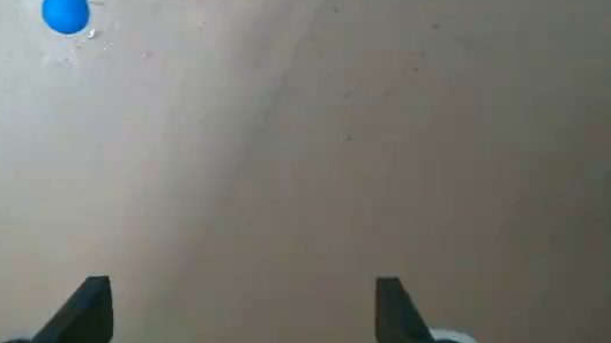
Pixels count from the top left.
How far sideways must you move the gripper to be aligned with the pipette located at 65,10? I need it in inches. left 5.8
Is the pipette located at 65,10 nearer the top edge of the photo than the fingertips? yes
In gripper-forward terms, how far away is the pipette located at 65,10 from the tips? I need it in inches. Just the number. 7.7
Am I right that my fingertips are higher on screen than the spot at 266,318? yes
